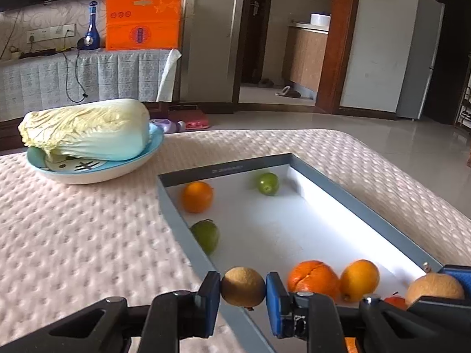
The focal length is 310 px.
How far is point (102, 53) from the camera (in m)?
1.324
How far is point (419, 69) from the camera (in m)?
2.615
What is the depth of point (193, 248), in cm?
23.1
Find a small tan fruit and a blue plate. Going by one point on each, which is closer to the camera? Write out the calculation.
Small tan fruit: pixel (243, 284), depth ≈ 13.9 cm
Blue plate: pixel (98, 172), depth ≈ 31.7 cm
Comparison: 13.9 < 31.7
Closer: small tan fruit
